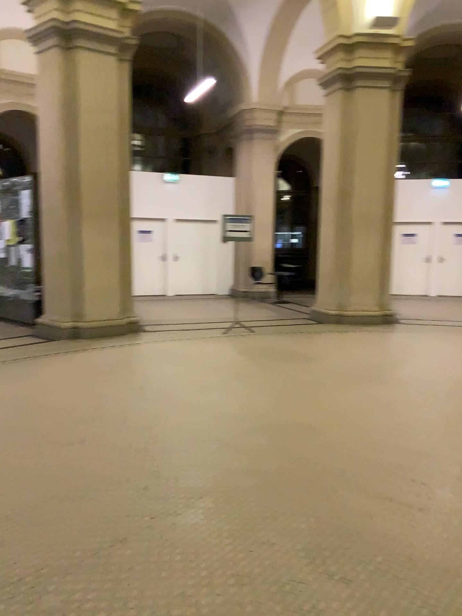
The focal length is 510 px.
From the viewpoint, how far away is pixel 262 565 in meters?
2.19

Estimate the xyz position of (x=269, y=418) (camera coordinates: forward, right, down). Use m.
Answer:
(4.01, 0.31, 0.92)

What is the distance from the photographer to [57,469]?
306 centimetres

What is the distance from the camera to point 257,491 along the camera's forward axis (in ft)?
9.28

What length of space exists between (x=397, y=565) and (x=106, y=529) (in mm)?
1335

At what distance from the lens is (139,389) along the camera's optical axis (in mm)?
4703

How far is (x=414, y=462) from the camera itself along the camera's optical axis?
3.28 meters

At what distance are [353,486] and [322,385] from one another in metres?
2.04

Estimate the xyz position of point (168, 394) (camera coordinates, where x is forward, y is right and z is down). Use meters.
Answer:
(4.59, -0.55, 0.84)

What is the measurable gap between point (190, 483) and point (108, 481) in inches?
18.5

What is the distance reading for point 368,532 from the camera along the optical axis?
246cm

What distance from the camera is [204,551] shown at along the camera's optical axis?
2.27 m

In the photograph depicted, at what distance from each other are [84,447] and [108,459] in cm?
27

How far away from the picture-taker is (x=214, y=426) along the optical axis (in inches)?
151

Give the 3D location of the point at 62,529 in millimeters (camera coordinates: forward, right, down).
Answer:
(2424, -796, 1084)

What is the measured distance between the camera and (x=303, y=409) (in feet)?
14.0
